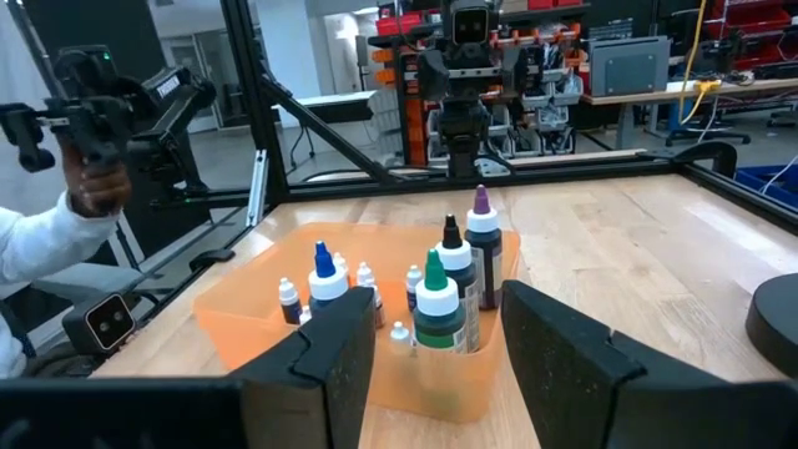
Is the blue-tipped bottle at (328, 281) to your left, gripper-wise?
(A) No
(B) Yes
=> (B)
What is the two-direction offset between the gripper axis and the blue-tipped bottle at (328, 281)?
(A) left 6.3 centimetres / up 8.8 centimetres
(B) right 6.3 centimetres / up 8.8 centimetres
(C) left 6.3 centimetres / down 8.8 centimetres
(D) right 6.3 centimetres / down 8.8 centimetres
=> (C)
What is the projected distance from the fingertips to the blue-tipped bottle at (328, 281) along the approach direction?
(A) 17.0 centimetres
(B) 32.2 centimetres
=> (A)
